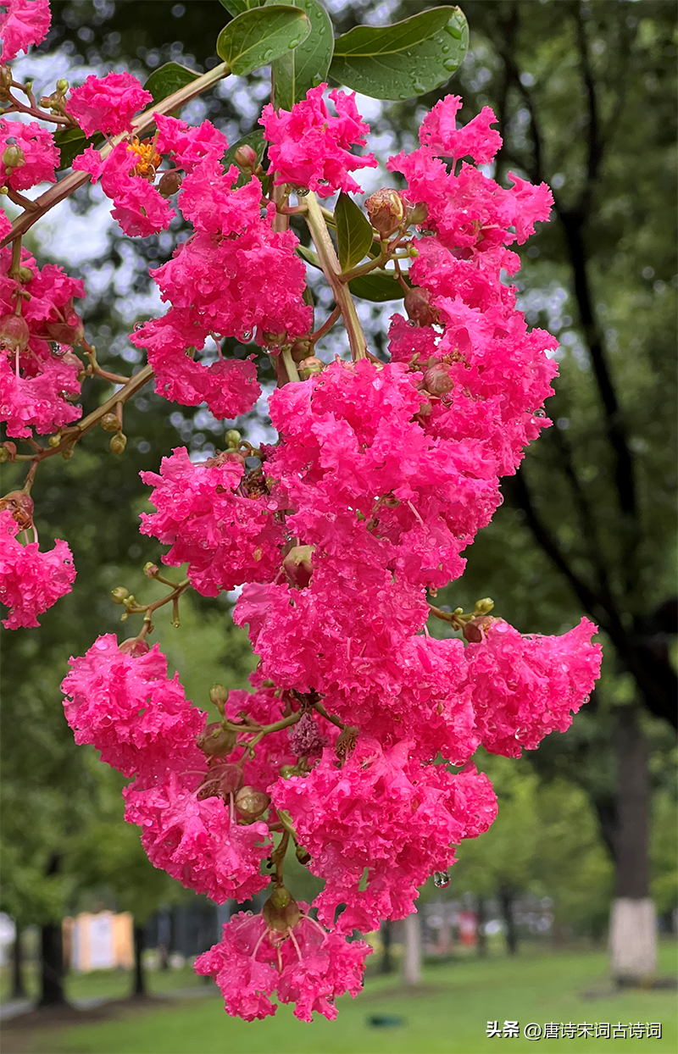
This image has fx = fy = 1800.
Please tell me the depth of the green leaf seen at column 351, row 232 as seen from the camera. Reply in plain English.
It's about 16.6 inches away.
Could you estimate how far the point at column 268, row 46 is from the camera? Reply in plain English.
Maybe 16.9 inches.
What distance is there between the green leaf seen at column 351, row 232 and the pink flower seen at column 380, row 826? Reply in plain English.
The distance is about 5.5 inches.
